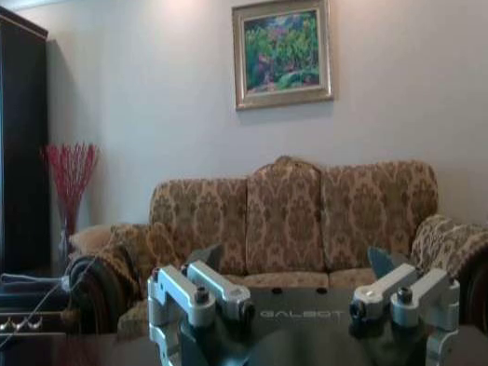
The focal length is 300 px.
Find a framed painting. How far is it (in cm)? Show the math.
Location: (281, 50)
Edges: (234, 54), (330, 48)
Size in pixels = √((330 - 234)² + (54 - 48)²) = 96 px
Real size ≈ 77.7 cm
Distance from the camera = focal length · real size / size in pixels = 300 · 77.7 / 96 = 242.8 cm
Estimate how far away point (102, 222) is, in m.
2.618
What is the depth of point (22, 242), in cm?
244.9
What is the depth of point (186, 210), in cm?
217.3
